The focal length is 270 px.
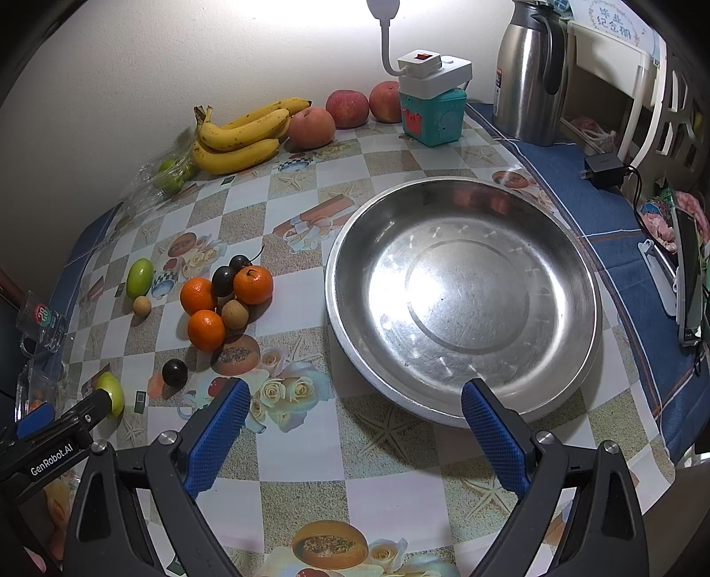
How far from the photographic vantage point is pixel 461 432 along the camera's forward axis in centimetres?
16.4

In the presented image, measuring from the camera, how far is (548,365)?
168 mm

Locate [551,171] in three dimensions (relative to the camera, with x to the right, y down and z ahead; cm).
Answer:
(28.9, -19.5, 28.3)

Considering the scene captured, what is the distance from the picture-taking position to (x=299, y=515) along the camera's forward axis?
149 mm

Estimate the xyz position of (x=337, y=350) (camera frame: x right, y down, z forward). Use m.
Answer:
(-0.013, 0.035, 0.209)

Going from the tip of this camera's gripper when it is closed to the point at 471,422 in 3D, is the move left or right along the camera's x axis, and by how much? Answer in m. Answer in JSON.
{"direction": "right", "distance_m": 0.047}

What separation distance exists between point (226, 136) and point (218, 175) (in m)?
0.077

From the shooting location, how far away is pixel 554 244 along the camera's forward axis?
0.202 meters

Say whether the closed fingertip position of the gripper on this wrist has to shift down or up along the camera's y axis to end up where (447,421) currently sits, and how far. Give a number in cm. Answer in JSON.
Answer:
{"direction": "down", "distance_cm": 3.2}

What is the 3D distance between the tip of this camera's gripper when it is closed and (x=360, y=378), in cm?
6.9

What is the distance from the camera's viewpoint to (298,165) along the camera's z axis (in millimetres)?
344

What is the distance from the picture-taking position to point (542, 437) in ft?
0.207

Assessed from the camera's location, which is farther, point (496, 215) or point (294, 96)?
point (294, 96)

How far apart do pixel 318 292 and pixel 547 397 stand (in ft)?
0.659

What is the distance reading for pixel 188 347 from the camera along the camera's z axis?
23.2cm

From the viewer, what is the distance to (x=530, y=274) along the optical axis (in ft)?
0.699

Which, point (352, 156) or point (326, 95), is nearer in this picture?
point (352, 156)

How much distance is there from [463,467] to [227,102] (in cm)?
63.5

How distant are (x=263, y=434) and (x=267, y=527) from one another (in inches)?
3.03

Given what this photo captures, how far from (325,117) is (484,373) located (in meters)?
0.383

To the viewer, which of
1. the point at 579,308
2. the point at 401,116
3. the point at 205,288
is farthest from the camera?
the point at 401,116

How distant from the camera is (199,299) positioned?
8.69 inches

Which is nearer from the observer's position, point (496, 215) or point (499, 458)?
point (499, 458)

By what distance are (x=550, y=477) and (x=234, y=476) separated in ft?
0.686

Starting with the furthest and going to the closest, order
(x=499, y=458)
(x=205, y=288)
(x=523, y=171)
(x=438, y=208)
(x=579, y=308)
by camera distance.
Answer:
(x=523, y=171) > (x=438, y=208) > (x=205, y=288) > (x=579, y=308) > (x=499, y=458)

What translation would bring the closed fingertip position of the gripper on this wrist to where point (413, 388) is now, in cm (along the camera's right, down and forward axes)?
(4.0, 2.0, 4.8)

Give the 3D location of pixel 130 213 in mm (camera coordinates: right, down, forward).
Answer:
(-482, -199, 415)
